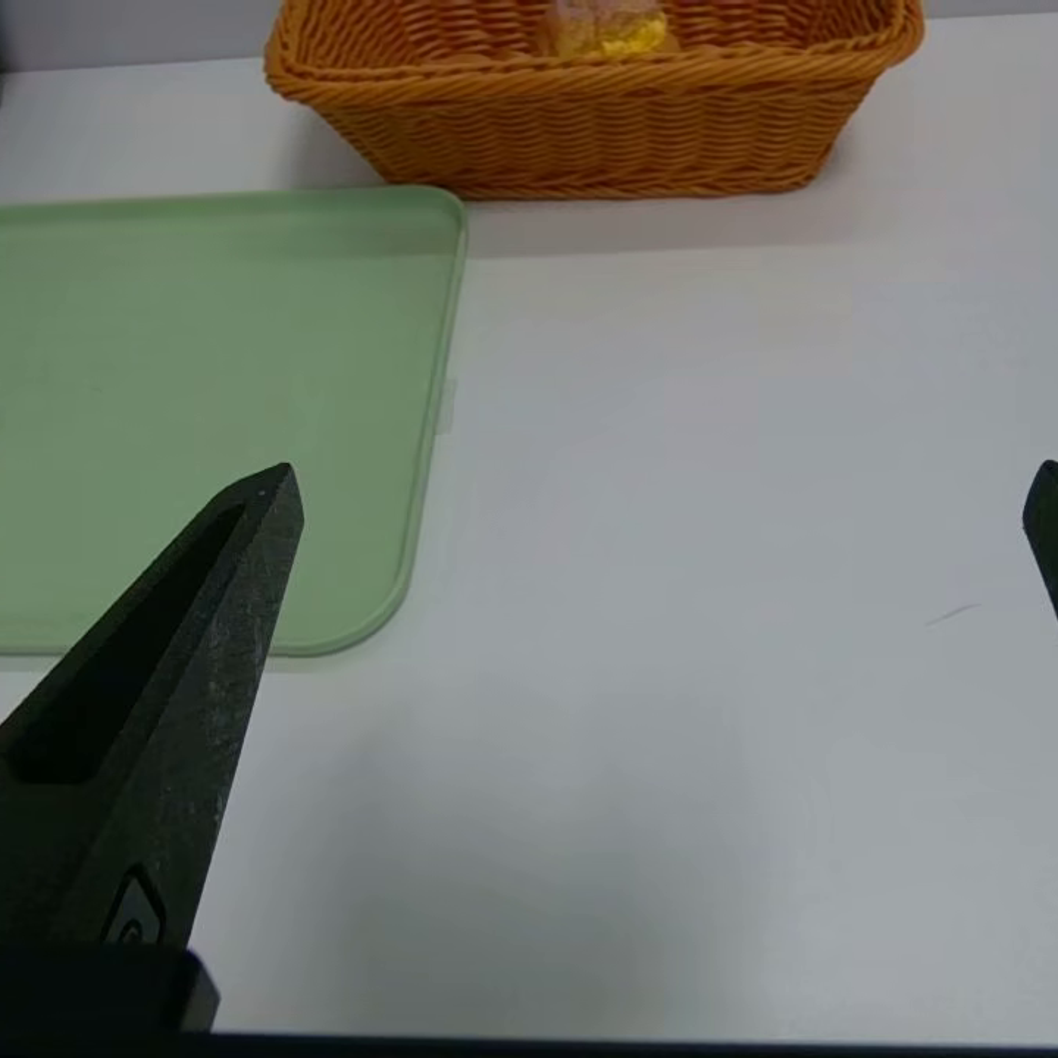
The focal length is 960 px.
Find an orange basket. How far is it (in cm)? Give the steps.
Position in the image: (469, 115)
Opposite edges: (291, 99), (861, 99)
Size in pixels = 861 - 291 = 570 px
Actual size: about 24.8 cm
Distance from the camera = focal length * actual size / size in pixels = 960 * 24.8 / 570 = 41.8 cm
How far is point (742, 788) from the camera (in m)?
0.308
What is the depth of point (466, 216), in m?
0.475
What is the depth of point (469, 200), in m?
0.494
